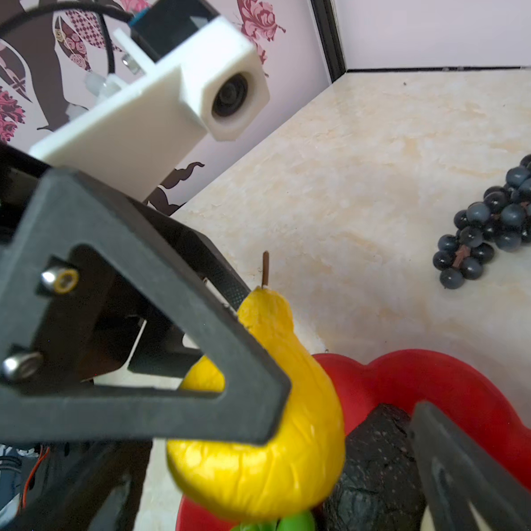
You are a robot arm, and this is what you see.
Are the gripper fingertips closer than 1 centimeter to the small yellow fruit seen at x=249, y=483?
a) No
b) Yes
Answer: a
